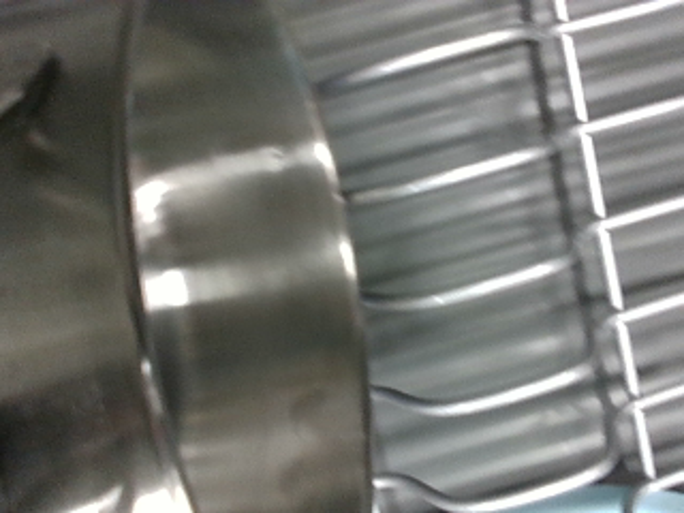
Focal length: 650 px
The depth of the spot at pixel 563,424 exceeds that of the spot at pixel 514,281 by 6.2 centimetres.
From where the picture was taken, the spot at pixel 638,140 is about 21.6 centimetres away.
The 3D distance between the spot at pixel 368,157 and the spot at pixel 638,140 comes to 8.9 centimetres.
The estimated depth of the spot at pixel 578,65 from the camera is 20.8 centimetres.
